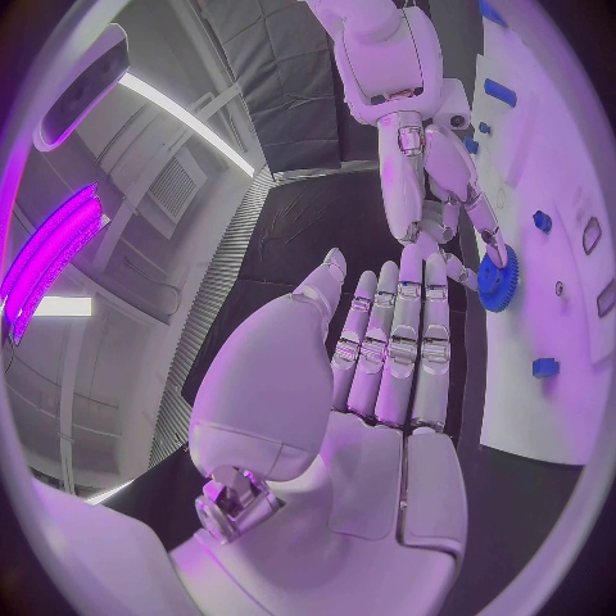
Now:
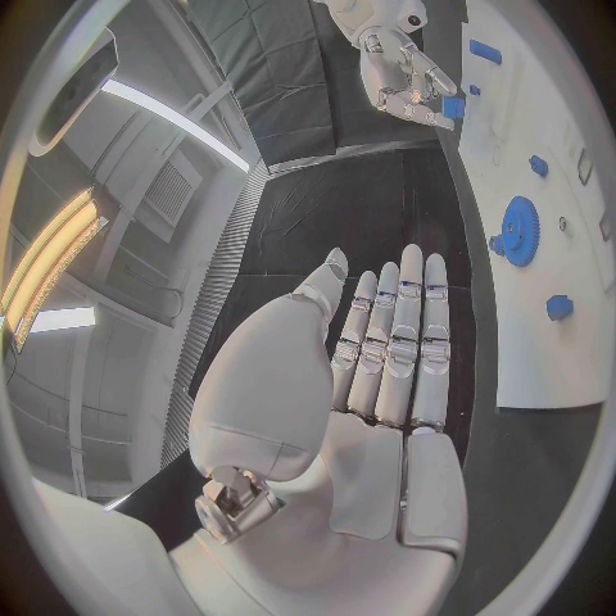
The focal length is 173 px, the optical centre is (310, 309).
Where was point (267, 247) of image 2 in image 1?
[267, 254]
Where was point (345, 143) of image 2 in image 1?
[350, 157]
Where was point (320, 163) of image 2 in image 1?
[324, 175]
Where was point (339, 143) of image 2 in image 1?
[344, 157]
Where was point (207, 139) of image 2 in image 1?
[214, 139]
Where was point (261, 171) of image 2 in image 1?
[265, 177]
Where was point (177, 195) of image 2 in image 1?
[181, 192]
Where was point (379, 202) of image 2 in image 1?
[380, 219]
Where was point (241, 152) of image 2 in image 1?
[247, 155]
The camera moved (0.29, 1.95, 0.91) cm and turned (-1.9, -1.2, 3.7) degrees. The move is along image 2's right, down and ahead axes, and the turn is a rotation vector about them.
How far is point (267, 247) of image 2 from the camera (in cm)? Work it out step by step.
Same point in image 1: (267, 254)
Lens distortion: too large to triangulate
Depth by eye ≈ 110.3 cm
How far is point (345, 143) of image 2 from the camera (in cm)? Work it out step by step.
Same point in image 1: (350, 157)
Lens distortion: too large to triangulate
Depth by eye ≈ 109.9 cm
